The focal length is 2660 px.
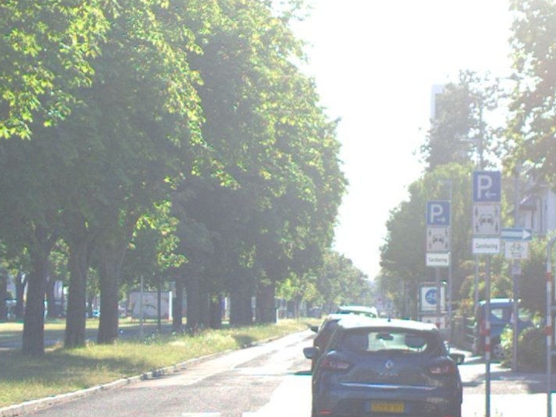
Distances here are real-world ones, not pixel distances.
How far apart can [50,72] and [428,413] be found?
47.9ft

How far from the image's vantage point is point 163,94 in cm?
6011

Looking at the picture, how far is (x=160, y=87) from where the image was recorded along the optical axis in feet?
195

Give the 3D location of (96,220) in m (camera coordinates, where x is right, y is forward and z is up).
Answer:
(-4.47, 65.40, -0.29)

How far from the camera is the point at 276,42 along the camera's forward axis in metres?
69.8

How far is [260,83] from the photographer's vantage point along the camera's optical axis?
69.4 metres

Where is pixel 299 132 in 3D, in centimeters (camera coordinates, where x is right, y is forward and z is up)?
(61, 7437, 211)

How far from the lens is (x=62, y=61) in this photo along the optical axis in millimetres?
46978

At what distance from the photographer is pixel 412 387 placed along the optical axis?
29.9 m

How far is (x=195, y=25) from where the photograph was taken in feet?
215

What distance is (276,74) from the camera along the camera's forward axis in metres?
69.7

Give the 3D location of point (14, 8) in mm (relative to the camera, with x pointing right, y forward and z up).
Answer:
(-4109, 41397, 3096)

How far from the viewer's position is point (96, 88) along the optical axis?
52.1 m

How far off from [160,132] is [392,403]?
100 feet
